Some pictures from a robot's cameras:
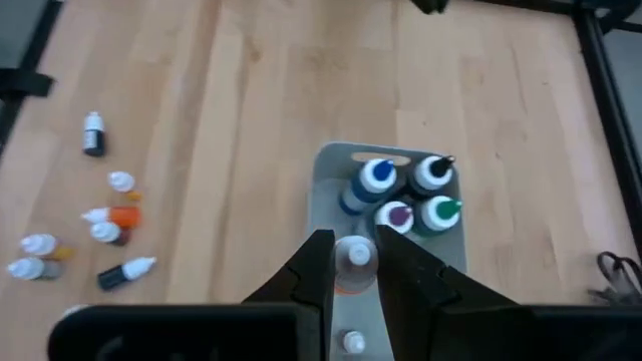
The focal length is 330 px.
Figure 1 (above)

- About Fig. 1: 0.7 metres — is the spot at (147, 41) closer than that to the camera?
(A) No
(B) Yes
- B
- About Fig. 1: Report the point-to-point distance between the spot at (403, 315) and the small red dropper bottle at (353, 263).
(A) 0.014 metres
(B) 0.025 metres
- B
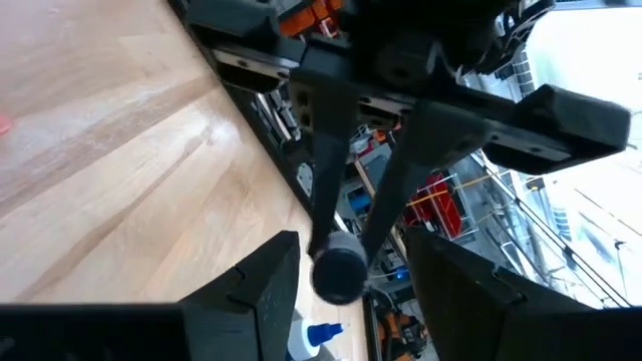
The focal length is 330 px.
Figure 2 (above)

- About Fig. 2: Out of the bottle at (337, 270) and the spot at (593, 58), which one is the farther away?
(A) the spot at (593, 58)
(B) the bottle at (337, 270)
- A
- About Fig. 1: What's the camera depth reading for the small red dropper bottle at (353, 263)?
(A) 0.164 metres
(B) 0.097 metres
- B
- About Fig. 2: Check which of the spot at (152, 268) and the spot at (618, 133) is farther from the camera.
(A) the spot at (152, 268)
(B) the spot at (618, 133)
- A
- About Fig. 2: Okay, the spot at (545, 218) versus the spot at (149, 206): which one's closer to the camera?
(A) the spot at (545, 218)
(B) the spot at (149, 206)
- B
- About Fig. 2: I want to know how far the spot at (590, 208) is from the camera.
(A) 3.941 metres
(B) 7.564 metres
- A
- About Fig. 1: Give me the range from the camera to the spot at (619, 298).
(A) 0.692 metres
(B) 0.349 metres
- B
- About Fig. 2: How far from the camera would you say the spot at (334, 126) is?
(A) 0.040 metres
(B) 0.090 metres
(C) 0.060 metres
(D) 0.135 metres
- D
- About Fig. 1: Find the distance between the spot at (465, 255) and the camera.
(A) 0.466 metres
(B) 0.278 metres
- B
